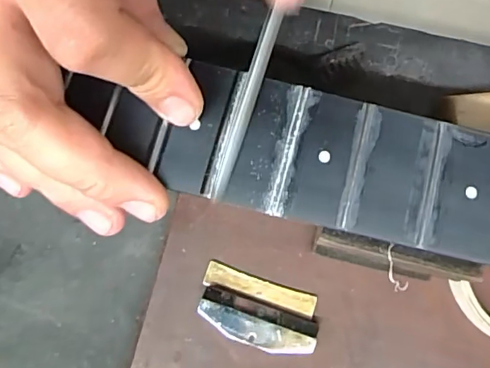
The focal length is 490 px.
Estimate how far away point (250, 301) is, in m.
0.251
